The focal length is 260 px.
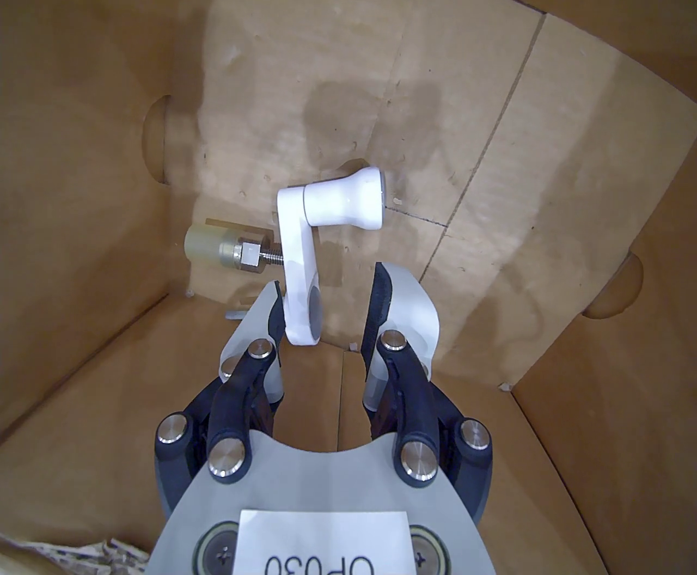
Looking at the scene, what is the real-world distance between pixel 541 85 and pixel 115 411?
0.263 meters

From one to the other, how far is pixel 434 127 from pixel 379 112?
1.20 inches

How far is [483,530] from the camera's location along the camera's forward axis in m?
0.119

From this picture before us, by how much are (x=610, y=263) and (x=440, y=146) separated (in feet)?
0.441

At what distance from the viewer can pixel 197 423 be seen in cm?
7.3

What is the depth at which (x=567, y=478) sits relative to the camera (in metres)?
0.143

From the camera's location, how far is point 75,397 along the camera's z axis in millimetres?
120

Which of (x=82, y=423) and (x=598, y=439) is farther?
(x=598, y=439)

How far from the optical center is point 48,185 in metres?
0.092

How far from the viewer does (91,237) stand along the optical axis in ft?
0.391

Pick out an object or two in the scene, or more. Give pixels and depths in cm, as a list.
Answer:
- white crank handle (298,256): 13.8 cm

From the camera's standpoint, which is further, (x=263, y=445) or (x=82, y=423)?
(x=82, y=423)

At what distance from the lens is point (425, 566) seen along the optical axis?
0.045m

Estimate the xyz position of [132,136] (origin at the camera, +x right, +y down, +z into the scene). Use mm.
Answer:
(-100, -73, 126)

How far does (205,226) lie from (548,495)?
0.851 ft

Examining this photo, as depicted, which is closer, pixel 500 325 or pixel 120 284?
pixel 120 284

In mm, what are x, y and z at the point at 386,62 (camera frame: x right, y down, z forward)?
(27, -110, 123)

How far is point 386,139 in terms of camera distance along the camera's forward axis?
13.9 cm
